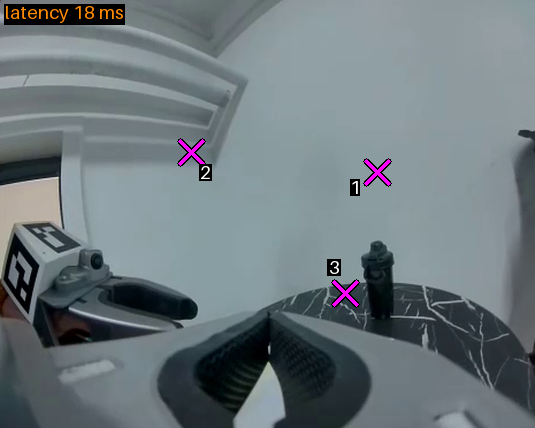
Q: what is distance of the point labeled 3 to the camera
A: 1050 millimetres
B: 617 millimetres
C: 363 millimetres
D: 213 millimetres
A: B
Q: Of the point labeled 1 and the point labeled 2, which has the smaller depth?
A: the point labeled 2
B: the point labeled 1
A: B
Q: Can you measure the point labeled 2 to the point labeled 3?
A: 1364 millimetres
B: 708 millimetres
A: A
